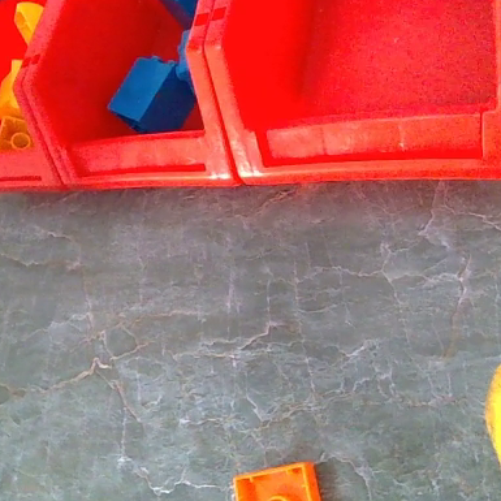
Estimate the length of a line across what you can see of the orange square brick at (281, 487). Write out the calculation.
Real size ≈ 3.4 cm
Edge pixels: (234, 487), (318, 487)
Size in pixels = 318 - 234 = 84 px
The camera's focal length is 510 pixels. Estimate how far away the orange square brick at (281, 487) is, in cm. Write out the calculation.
Depth = focal length × real size / size in pixels = 510 × 3.4 / 84 = 20.6 cm
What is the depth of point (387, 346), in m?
0.209
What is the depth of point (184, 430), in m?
0.239
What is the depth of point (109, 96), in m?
0.323
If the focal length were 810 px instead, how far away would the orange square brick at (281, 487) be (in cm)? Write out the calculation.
Depth = focal length × real size / size in pixels = 810 × 3.4 / 84 = 32.8 cm
